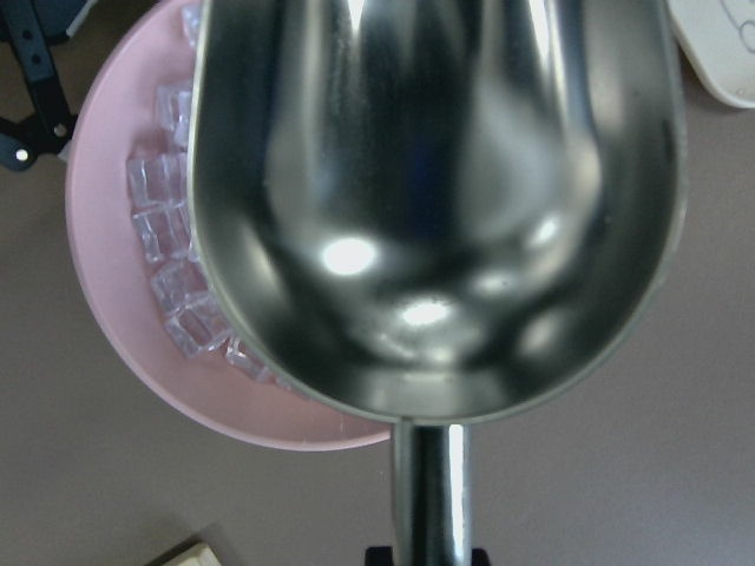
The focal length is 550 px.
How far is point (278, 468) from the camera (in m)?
0.320
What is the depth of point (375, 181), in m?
0.123
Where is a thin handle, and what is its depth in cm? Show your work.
Location: (431, 462)
Opposite edges: (394, 493), (469, 492)
Apparent size = √((469 - 394)² + (493 - 492)²) = 75 px
True size ≈ 1.5 cm
Depth = focal length × true size / apparent size = 550 × 1.5 / 75 = 11.0 cm
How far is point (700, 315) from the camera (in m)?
0.313
